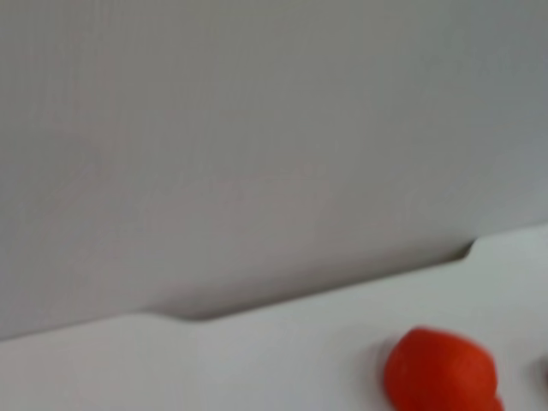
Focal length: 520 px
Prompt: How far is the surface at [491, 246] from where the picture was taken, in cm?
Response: It's about 59.9 centimetres away.

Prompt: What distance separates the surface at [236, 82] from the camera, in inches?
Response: Depth: 11.5 inches.

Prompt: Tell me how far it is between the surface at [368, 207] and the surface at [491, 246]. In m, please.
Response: About 0.236 metres, straight-line.

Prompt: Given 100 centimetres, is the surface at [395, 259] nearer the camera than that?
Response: Yep

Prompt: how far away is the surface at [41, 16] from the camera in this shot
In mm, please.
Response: Maybe 225 millimetres.

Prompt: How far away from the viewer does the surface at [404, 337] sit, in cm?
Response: 41.7 centimetres from the camera.

